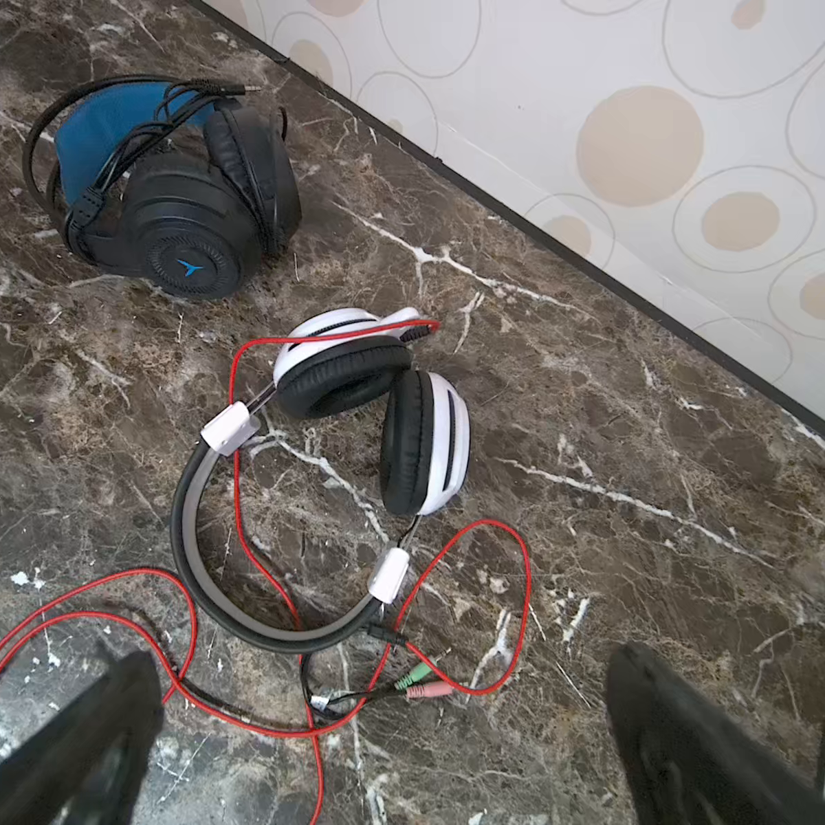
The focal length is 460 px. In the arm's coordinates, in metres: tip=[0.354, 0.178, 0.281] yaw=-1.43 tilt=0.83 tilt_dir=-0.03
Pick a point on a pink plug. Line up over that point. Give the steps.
Pink plug: at (435, 689)
Going straight down, the gripper lands at: (314, 609)
Error right in the picture ≈ 0.090 m
Error up in the picture ≈ -0.051 m
Picture right, in the arm's axes = (cos(yaw), sin(yaw)) = (cos(-1.43), sin(-1.43)) = (0.140, -0.990)
Picture up, in the arm's axes = (-sin(yaw), cos(yaw)) = (0.990, 0.140)
Move = error right · picture right + error up · picture up = 0.090 · (0.140, -0.990) + (-0.051) · (0.990, 0.140) = (-0.038, -0.096) m
New position = tip + move = (0.354, 0.178) + (-0.038, -0.096) = (0.316, 0.082) m
Distance to move = √((-0.038)² + (-0.096)²) = 0.103 m
Lined up before the move (within 0.02 m)? 0.103 ≥ 0.02, so no
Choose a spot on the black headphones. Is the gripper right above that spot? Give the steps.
Black headphones: at (210, 216)
Going straight down, the gripper lands at: (314, 609)
Error right in the picture ≈ -0.088 m
Error up in the picture ≈ 0.242 m
Picture right, in the arm's axes = (cos(yaw), sin(yaw)) = (cos(-1.43), sin(-1.43)) = (0.140, -0.990)
Picture up, in the arm's axes = (-sin(yaw), cos(yaw)) = (0.990, 0.140)
Move = error right · picture right + error up · picture up = -0.088 · (0.140, -0.990) + 0.242 · (0.990, 0.140) = (0.227, 0.121) m
New position = tip + move = (0.354, 0.178) + (0.227, 0.121) = (0.581, 0.299) m
Distance to move = √(0.227² + 0.121²) = 0.257 m
Lined up (within 0.02 m)? 0.257 ≥ 0.02, so no
